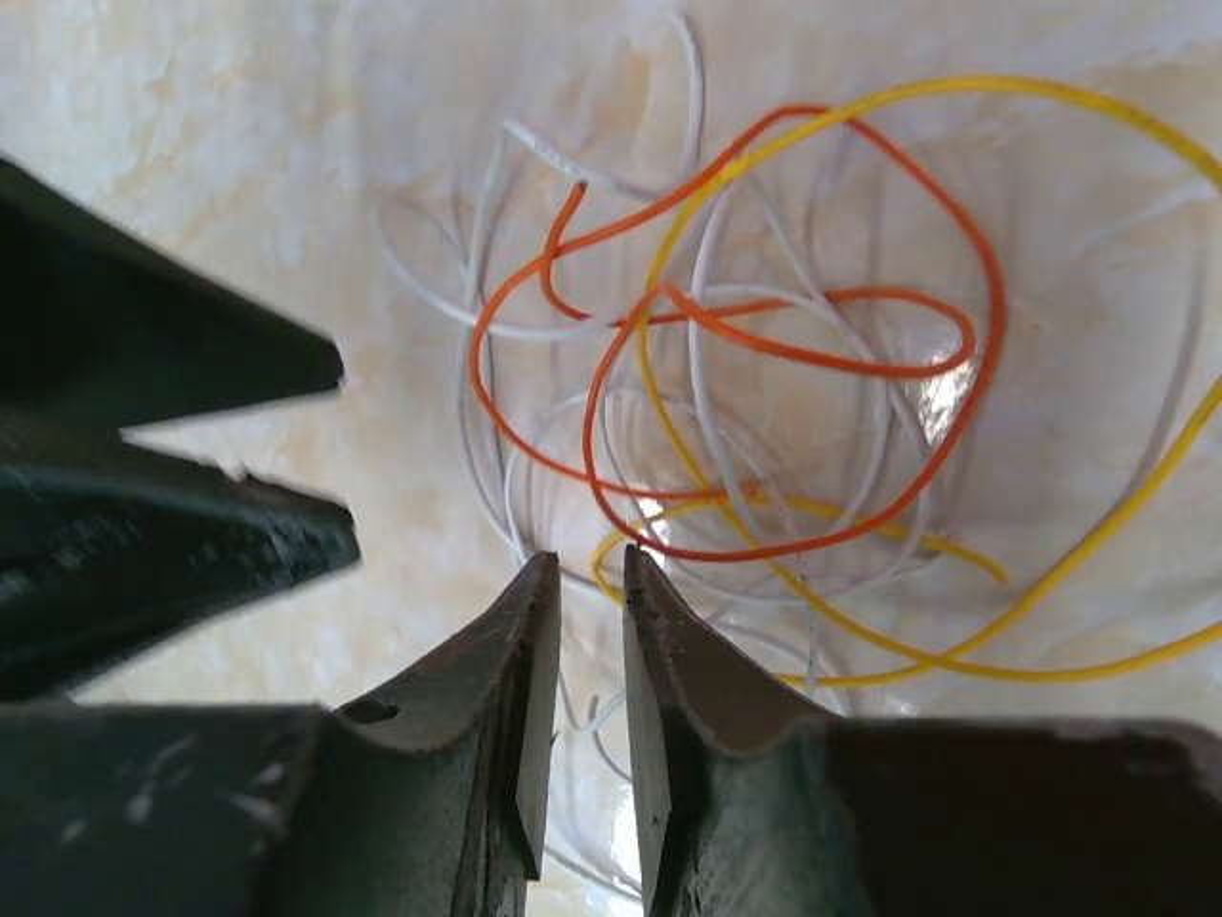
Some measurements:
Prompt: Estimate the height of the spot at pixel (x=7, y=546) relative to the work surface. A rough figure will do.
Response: Its height is 11 cm.

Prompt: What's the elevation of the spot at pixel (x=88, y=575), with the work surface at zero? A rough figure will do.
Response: It's 10 cm up.

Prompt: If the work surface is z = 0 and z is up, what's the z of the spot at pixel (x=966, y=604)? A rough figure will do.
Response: It's 0 cm up.

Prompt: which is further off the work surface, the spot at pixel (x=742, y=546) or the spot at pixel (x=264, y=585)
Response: The spot at pixel (x=264, y=585) is higher.

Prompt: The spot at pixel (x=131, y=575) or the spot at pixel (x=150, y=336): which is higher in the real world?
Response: The spot at pixel (x=131, y=575) is higher.

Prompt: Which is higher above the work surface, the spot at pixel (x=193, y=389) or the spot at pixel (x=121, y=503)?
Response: It's the spot at pixel (x=121, y=503).

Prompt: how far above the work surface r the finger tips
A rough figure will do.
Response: The drop is 3 cm.

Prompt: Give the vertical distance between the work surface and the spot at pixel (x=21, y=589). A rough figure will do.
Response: It's 11 cm up.

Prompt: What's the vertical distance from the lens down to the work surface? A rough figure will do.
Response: The camera is at 15 cm.

